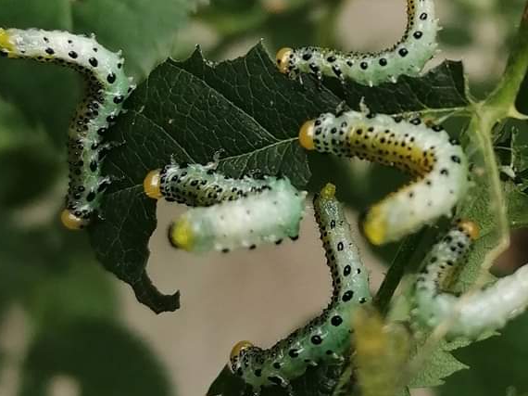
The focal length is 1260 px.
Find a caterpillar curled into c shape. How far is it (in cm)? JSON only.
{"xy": [319, 326], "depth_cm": 9.7}
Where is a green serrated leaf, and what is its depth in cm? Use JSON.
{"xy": [232, 135], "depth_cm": 10.1}
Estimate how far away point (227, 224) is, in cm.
9.6
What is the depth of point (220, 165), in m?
0.101
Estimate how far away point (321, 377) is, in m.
0.097
